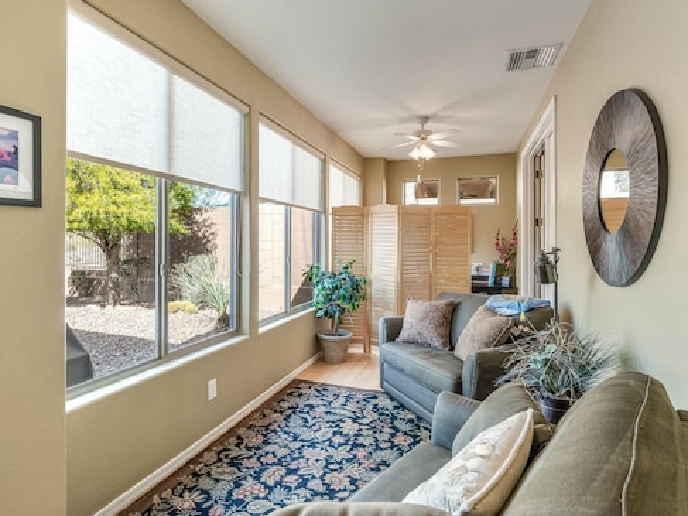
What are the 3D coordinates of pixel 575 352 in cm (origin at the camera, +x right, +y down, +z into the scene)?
(106, 43, 184)

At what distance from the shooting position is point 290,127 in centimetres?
372

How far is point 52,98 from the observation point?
1.34m

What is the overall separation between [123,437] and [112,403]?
204 millimetres

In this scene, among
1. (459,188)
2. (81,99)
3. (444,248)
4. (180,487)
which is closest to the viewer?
(81,99)

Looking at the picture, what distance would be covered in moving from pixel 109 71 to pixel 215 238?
1234 mm

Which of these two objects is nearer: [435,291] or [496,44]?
[496,44]

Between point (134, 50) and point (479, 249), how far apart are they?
5286 mm

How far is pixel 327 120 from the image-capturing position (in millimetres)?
4446

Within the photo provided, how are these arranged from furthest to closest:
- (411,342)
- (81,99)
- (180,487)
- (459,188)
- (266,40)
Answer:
1. (459,188)
2. (411,342)
3. (266,40)
4. (180,487)
5. (81,99)

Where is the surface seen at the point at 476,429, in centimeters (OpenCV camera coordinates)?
(48, 62, 145)

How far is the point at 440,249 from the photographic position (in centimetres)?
492

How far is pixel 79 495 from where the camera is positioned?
68.5 inches

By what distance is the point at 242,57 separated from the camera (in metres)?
2.89

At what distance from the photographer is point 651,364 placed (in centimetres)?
156

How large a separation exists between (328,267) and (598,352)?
3.31 m

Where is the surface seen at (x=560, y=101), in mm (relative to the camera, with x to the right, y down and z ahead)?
(1594, -1163, 2935)

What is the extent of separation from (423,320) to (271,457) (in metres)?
1.67

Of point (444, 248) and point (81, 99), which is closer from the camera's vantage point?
point (81, 99)

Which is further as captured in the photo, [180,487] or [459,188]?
[459,188]

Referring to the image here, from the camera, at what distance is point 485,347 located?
280cm

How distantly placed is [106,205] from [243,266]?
47.1 inches

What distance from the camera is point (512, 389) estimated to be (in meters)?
1.56
